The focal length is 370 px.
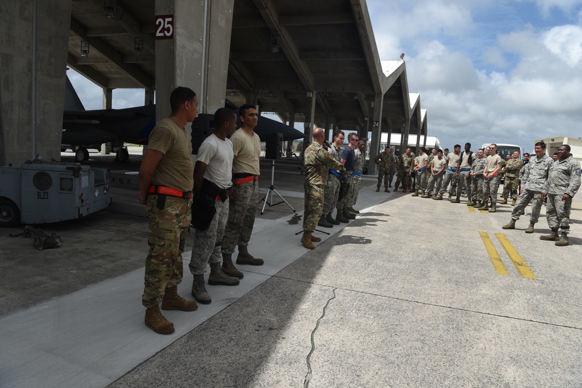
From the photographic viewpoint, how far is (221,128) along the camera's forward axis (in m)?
3.58

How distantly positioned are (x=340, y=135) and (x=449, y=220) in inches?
172

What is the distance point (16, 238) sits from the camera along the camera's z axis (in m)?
5.56

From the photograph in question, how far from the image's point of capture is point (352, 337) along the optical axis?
10.2 ft

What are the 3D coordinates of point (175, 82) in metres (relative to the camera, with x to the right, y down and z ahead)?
(-2.17, -2.10, 6.91)

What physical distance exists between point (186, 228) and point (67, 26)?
886 cm

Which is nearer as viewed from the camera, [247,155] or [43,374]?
[43,374]

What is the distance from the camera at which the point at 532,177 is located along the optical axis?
7.83 m

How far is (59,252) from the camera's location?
4.98 metres

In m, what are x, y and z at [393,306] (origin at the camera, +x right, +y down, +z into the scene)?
(1.06, 1.16, 3.80)

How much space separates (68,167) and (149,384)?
15.6ft

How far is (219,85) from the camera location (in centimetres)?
816

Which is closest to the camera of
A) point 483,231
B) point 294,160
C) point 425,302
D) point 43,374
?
point 43,374

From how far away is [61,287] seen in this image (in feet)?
12.5

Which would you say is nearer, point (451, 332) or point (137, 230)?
point (451, 332)

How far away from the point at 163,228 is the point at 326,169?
3453mm

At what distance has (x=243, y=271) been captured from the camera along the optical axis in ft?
15.2

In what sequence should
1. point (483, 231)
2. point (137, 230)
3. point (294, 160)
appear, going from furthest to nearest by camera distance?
point (294, 160)
point (483, 231)
point (137, 230)

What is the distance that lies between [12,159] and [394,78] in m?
23.2

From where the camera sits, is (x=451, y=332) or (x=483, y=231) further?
(x=483, y=231)

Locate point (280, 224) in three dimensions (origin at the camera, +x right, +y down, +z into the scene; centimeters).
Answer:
(-21, 62, 755)

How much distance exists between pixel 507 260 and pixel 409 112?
99.1 ft

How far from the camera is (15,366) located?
244cm
